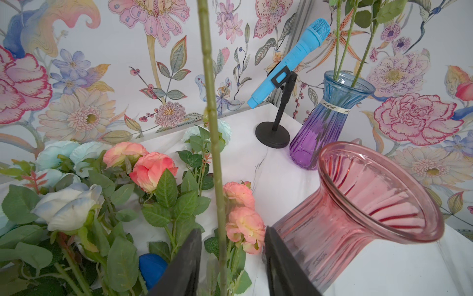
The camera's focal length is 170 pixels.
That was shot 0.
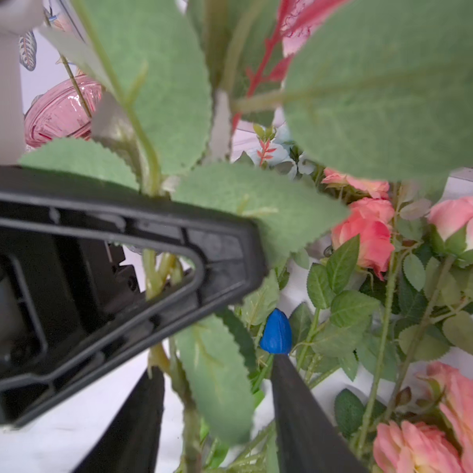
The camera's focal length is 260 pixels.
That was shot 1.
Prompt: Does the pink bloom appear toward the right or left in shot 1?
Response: Right.

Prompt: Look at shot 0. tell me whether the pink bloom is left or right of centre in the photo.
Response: Left.

